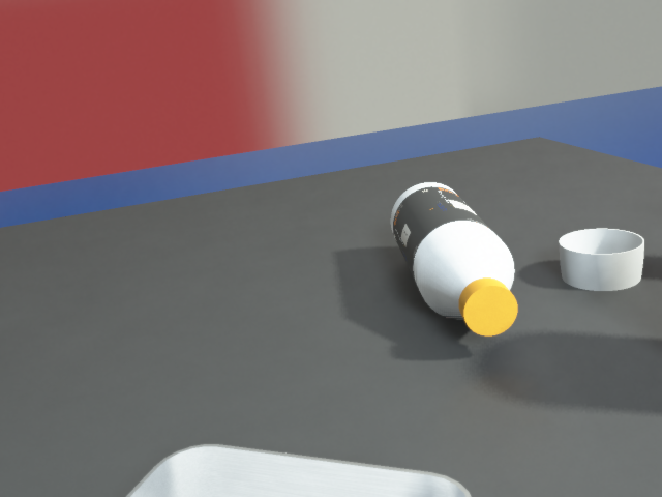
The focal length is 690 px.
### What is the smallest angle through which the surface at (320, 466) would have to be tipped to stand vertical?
1°

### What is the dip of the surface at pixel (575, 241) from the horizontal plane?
88°

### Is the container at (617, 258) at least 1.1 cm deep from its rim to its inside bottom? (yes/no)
yes

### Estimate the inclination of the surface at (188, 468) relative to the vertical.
0°

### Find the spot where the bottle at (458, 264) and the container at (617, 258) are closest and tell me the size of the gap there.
4.5 cm

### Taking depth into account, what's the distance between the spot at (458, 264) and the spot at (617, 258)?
12.0 cm

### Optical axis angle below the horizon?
18°

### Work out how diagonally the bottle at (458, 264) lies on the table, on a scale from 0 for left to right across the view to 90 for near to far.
87°

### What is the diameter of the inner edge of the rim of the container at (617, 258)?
5.3 cm

